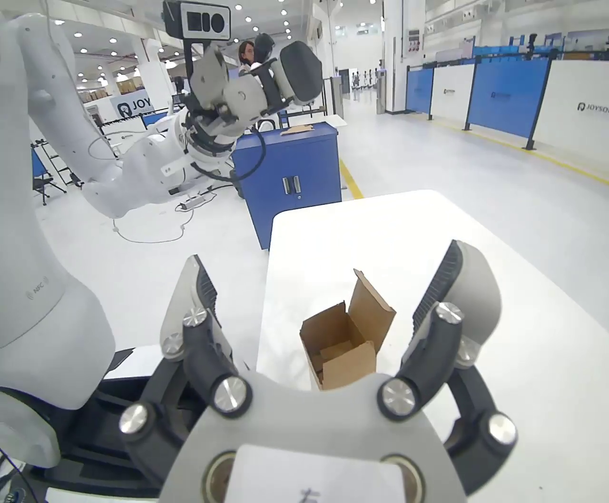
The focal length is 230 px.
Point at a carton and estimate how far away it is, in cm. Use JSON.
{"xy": [340, 343], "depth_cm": 35.6}
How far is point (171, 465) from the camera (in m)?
0.051
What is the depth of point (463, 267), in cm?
8.0
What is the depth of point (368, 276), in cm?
52.4
